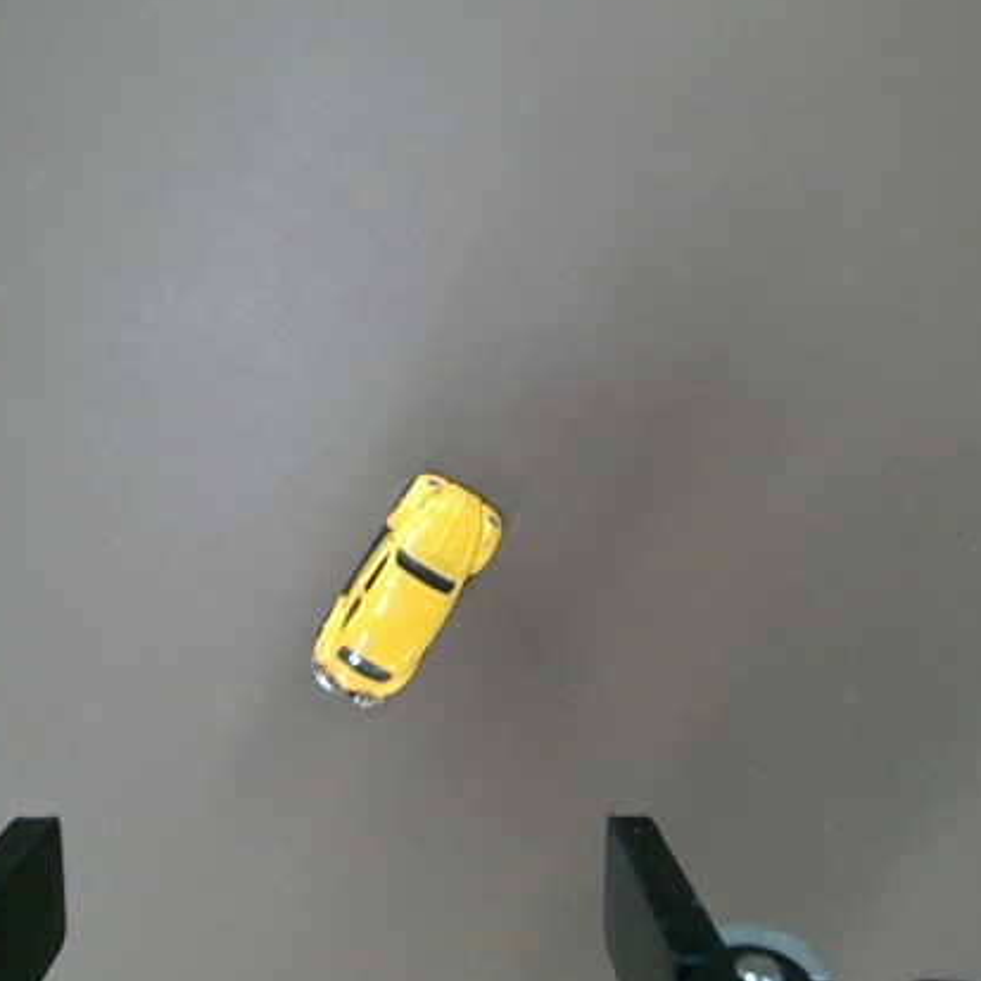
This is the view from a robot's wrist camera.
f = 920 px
distance, fingertips to the car	237 mm
